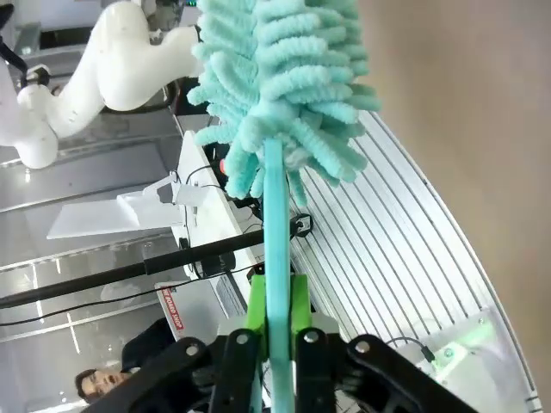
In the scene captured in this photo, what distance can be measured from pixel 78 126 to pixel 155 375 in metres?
0.73

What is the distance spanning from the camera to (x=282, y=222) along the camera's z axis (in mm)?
125

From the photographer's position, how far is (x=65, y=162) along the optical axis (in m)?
3.00

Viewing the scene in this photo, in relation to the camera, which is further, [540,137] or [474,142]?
[474,142]

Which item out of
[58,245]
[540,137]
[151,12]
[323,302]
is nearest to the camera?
[540,137]

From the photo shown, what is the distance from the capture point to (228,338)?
10.3 centimetres

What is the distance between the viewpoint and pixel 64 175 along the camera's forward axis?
114.28 inches

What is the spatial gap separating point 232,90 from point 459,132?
23.9 centimetres

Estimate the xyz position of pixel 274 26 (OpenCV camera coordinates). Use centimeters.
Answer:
(-0.1, -7.1, 10.4)

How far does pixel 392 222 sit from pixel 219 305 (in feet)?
2.09

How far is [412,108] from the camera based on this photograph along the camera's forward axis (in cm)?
29.2

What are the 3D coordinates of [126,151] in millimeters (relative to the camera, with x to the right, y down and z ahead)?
(-1909, -793, 3652)

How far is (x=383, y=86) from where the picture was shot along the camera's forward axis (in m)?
0.32

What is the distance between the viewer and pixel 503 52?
194 millimetres

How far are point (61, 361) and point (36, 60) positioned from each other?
14.152 feet

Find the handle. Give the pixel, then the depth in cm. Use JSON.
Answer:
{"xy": [275, 249], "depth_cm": 12.5}

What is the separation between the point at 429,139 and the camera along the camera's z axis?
0.934 feet

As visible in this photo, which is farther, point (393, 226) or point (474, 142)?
point (393, 226)
